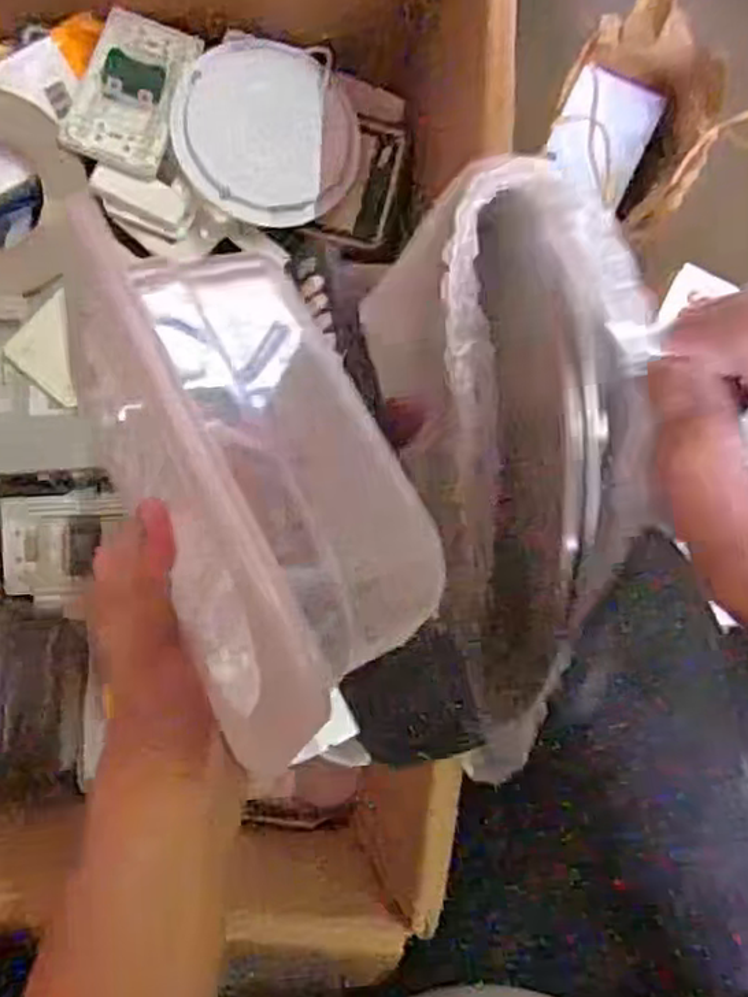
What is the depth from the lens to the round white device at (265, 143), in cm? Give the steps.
Edge pixels: (265, 38), (265, 230)
Physical span parallel to the image plane ≈ 13.8 cm
Span in the image = 230 − 38 = 192 px
Focal length ≈ 870 px
Distance = focal length × physical span ÷ span in the image = 870 × 13.8 ÷ 192 = 62.5 cm
